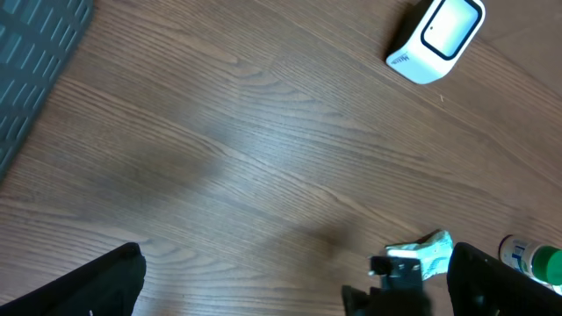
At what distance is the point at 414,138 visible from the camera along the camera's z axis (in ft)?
1.662

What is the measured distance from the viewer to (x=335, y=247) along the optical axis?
477 mm

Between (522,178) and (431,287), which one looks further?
(522,178)

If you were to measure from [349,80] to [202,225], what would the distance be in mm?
324

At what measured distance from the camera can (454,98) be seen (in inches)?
20.71

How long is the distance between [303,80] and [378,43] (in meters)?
0.150

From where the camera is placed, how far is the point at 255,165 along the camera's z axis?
0.431 metres

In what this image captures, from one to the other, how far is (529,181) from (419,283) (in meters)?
0.457

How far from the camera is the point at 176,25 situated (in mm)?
390

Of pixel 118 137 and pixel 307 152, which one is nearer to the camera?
pixel 118 137

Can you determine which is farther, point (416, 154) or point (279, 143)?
point (416, 154)

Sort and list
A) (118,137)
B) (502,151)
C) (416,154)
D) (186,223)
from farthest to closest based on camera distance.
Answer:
(502,151), (416,154), (186,223), (118,137)

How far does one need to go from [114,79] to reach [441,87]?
1.744 feet

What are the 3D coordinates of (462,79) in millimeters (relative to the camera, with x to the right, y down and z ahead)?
(337, -148, 528)

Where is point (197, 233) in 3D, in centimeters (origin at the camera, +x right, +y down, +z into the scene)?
(-12.3, 10.9, 41.4)

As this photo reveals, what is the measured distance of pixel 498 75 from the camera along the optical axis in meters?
0.552

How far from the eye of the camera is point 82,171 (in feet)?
1.211

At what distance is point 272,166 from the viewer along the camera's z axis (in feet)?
1.439

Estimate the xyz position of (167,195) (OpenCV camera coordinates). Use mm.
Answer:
(-161, 51, 400)

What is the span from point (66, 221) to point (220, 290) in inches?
9.04

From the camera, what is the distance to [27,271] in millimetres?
360

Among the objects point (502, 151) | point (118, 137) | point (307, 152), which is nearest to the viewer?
point (118, 137)

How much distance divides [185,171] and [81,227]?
5.95 inches
